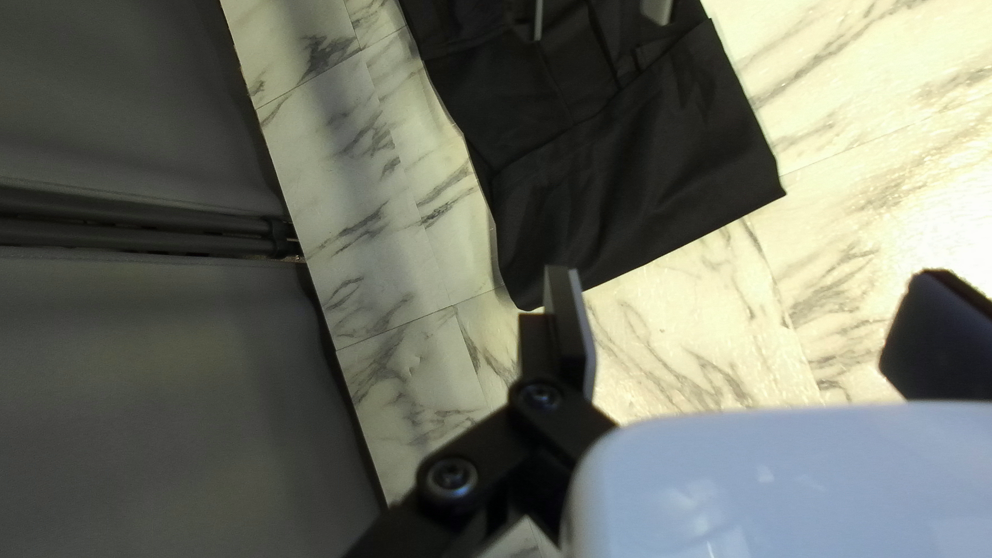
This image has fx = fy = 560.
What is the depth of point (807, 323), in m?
0.51
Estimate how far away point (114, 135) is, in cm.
51.6
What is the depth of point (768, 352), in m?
0.52
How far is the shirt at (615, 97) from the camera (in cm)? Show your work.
Actual span ≈ 26.0 cm
Endpoints: (469, 153), (726, 56)
Apparent span = √((726 − 469)² + (153 − 56)²) = 275 px
Depth = focal length × actual span ÷ apparent span = 560 × 26.0 ÷ 275 = 52.9 cm
